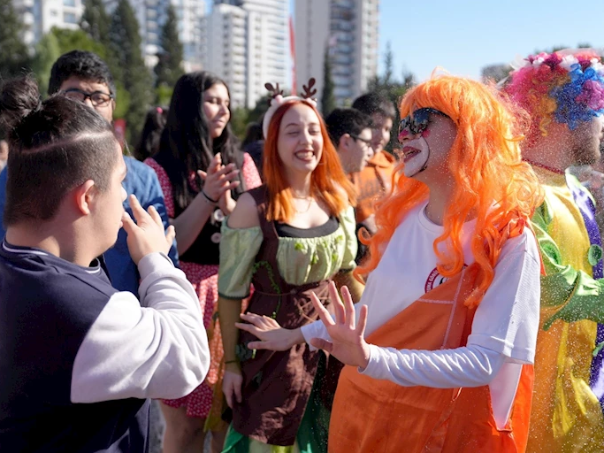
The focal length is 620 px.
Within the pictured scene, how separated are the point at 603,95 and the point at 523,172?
614 millimetres

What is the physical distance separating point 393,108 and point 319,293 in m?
2.32

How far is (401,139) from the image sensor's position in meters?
1.91

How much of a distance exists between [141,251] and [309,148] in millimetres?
1351

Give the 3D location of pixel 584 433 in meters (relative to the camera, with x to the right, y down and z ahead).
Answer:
(0.96, 0.70, 2.12)

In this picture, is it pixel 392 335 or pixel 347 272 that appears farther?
pixel 347 272

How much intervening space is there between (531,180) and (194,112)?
191 cm

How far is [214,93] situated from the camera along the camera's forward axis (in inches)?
130

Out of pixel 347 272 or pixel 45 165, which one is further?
pixel 347 272

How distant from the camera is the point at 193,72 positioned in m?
3.40

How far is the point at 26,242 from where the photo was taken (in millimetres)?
1424

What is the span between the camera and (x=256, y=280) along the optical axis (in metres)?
2.70

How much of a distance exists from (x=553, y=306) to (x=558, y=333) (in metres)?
0.29

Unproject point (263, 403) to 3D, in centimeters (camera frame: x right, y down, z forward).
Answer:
(-16, 74, 262)

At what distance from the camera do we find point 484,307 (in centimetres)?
164

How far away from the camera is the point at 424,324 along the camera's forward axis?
68.9 inches

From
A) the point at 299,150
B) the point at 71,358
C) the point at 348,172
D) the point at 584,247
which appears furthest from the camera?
the point at 348,172

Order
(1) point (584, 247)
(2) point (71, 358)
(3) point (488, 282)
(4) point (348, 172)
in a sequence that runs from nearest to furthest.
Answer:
1. (2) point (71, 358)
2. (3) point (488, 282)
3. (1) point (584, 247)
4. (4) point (348, 172)

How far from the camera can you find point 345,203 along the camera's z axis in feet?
9.76

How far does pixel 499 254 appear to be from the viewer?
1.68 metres

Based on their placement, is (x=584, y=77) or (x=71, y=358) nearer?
(x=71, y=358)

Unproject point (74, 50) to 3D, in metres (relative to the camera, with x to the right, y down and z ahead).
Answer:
(-0.95, -0.74, 2.60)

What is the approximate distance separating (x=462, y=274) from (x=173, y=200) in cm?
178
